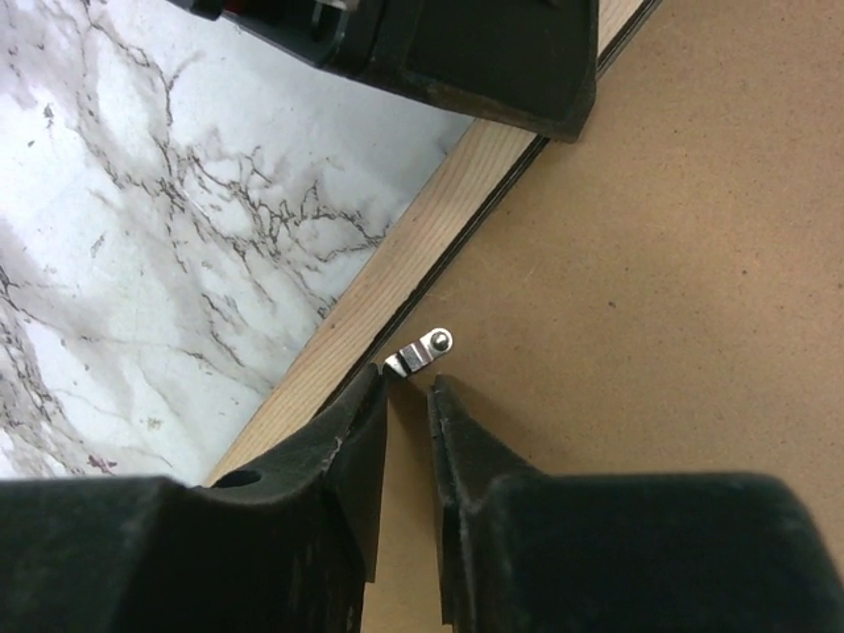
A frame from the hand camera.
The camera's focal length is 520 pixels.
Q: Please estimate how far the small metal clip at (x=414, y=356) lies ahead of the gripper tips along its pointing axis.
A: 11 millimetres.
